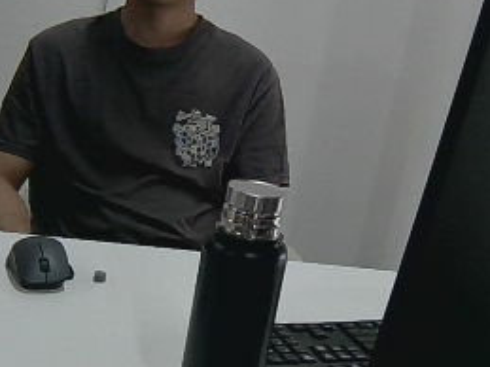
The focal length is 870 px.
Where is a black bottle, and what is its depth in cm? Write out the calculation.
Location: (243, 260)
Endpoints: (193, 306), (271, 321)
Size in pixels = sqrt((271 - 193)^2 + (321 - 306)^2) = 79 px
Physical size: about 6.5 cm
Distance = focal length * physical size / size in pixels = 870 * 6.5 / 79 = 71.6 cm
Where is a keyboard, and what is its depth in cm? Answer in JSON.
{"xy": [315, 358], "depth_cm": 90.4}
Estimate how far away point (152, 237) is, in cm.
145.5
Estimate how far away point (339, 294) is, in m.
1.14
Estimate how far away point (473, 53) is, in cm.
51.1
